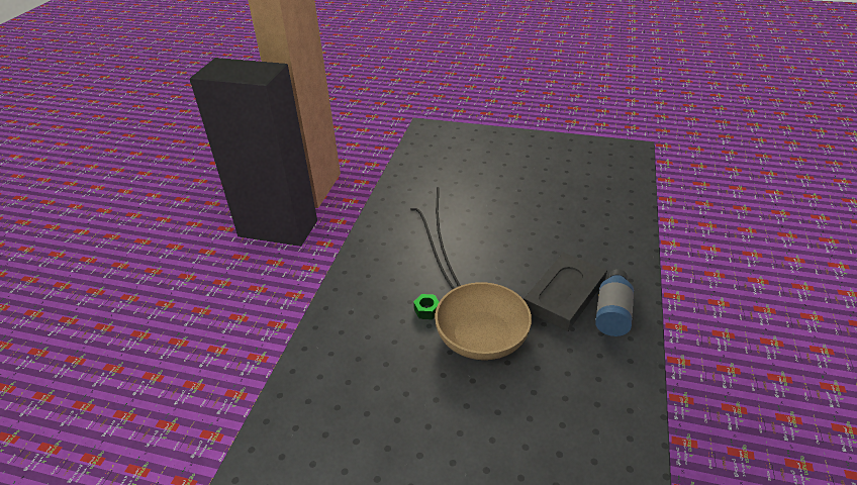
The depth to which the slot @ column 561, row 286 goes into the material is 0.005 meters.
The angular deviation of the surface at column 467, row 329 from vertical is 90 deg.
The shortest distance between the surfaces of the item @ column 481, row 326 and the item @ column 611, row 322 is 0.105 meters.
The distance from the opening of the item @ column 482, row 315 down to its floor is 0.039 meters.
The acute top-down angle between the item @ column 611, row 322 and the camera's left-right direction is 73 deg.
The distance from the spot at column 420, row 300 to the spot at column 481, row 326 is 0.112 meters.
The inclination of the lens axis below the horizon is 40 deg.
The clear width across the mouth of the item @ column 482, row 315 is 0.143 meters.
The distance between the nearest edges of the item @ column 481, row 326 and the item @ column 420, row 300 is 0.016 meters.
